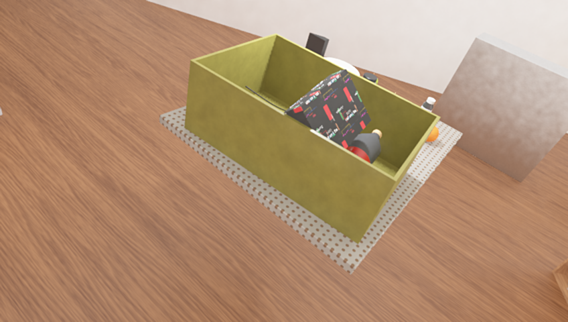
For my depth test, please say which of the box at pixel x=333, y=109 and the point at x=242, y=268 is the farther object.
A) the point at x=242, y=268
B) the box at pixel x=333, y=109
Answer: A)
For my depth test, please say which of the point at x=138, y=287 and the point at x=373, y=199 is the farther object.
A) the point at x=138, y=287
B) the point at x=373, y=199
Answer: A)
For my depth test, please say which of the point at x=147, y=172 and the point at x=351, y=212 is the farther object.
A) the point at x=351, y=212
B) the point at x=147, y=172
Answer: B)
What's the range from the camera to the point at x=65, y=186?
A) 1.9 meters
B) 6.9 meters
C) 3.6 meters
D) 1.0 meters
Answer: A)
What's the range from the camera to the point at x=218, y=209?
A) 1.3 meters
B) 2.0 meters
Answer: B)
